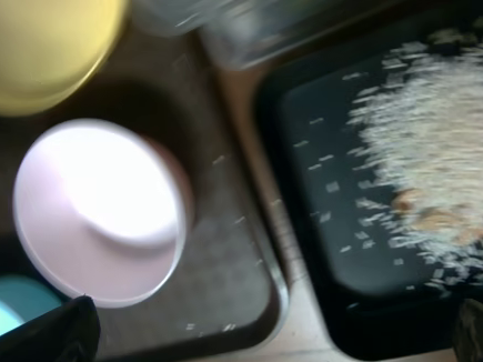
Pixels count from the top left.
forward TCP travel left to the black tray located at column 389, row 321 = 124 mm
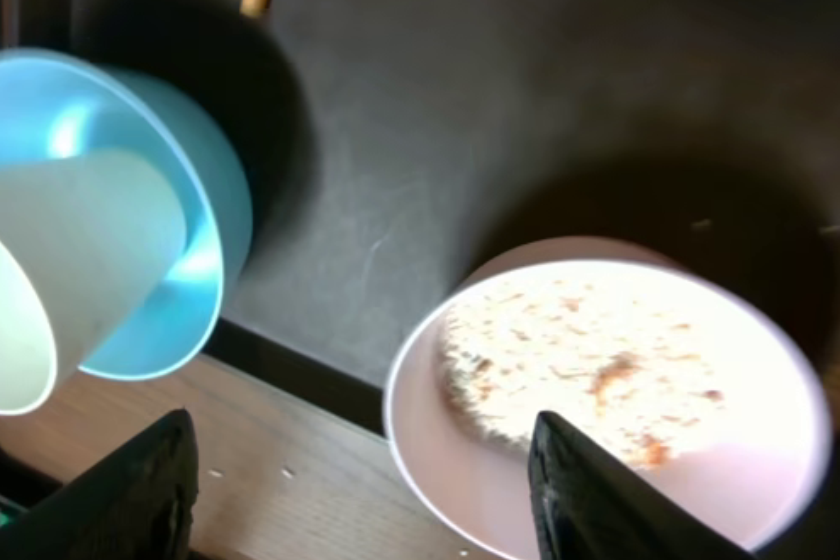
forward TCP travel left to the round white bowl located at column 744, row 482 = 59 mm
